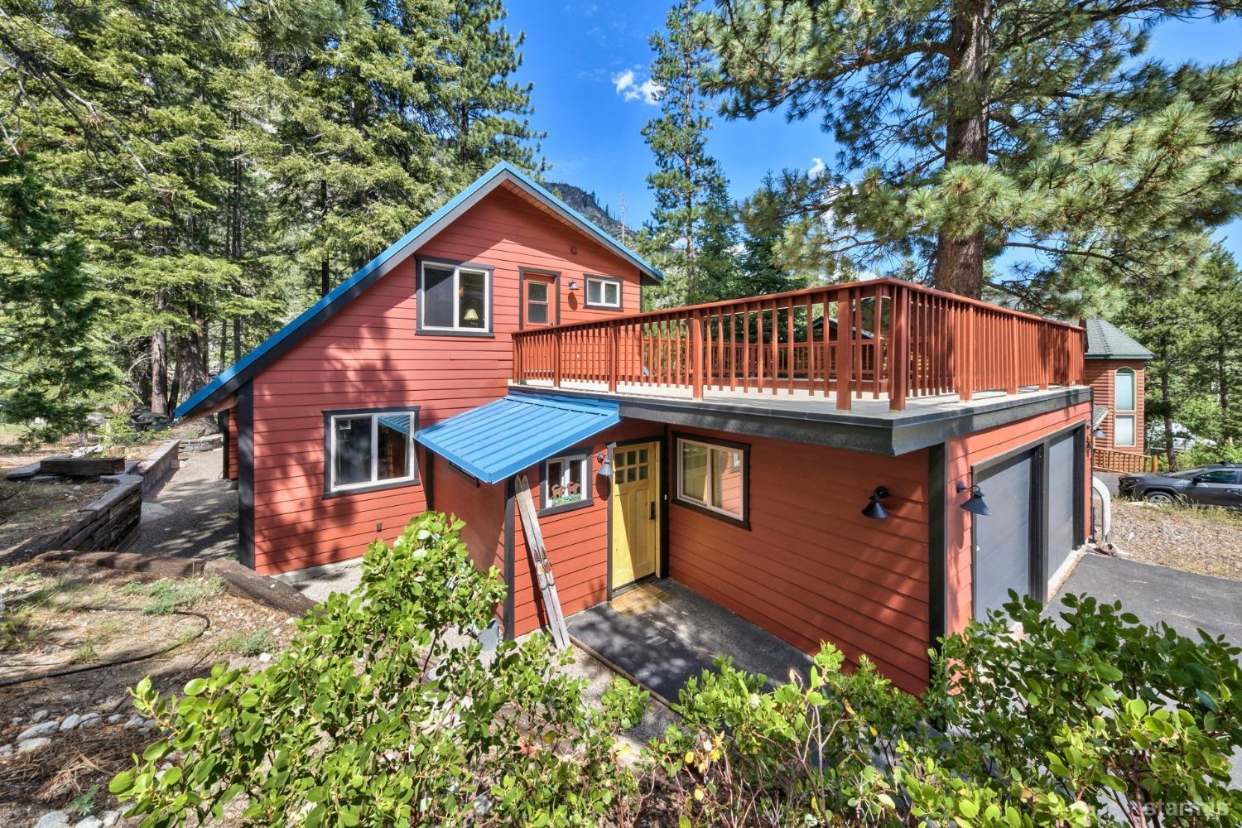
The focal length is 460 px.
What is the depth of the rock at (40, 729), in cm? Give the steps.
Edges: (16, 737), (59, 725)
True span ≈ 27.6 cm
Apparent span = √((59 - 16)² + (737 - 725)²) = 45 px
Distance = focal length · true span / apparent span = 460 · 27.6 / 45 = 282.1 cm
